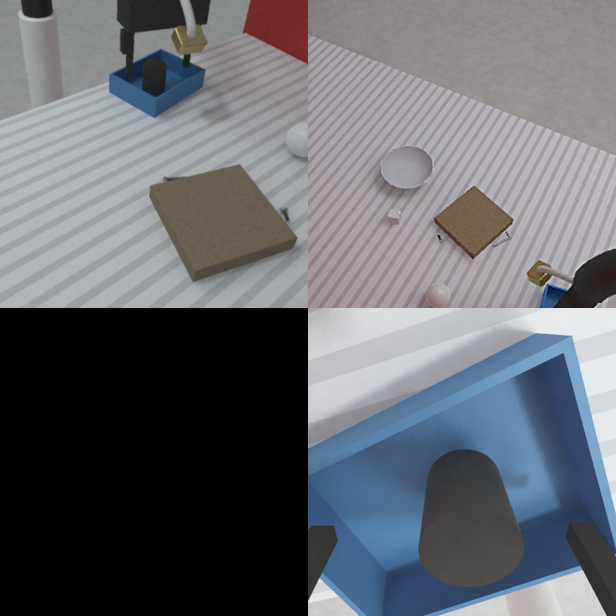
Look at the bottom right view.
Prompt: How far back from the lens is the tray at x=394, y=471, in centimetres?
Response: roughly 15.2 cm

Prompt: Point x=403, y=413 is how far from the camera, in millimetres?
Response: roughly 108 mm

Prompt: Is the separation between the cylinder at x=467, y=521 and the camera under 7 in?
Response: yes

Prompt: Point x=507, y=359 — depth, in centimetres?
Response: roughly 10.6 cm

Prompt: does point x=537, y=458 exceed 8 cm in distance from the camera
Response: yes

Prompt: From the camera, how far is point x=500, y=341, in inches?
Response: roughly 5.0 in

